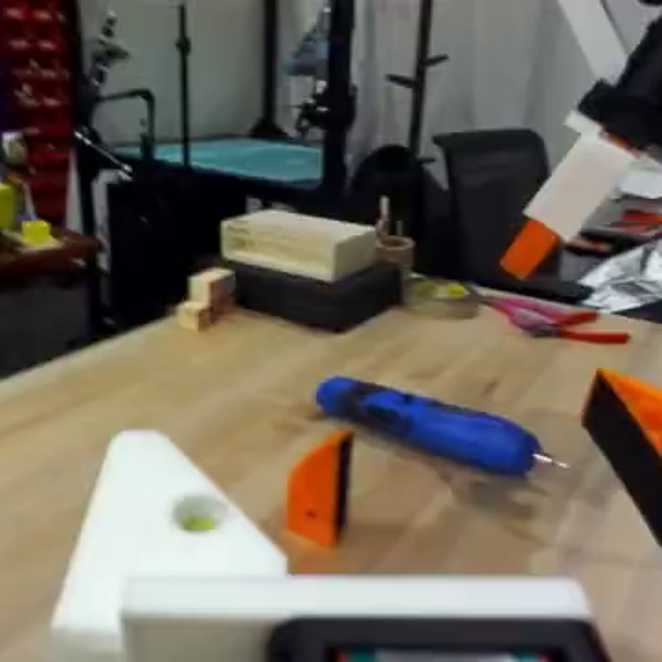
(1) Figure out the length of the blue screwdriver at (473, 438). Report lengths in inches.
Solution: 8.9 in.
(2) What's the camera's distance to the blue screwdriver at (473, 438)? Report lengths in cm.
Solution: 54.9 cm.
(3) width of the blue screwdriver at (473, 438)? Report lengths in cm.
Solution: 4.2 cm.
